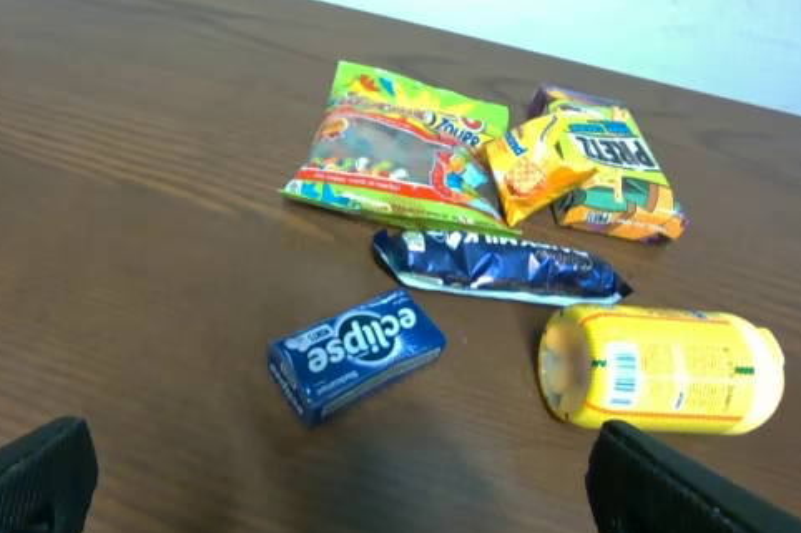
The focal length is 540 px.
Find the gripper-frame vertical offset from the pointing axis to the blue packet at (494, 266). Down 0.064 m
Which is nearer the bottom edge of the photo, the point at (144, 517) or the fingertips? The point at (144, 517)
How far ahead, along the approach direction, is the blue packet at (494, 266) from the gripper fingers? 0.197 m
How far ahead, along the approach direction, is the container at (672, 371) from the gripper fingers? 0.113 m
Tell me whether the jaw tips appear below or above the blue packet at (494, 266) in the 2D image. Below
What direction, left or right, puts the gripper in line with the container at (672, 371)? Right
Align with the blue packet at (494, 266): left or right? Right
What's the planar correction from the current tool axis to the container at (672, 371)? Right 0.143 m, down 0.071 m
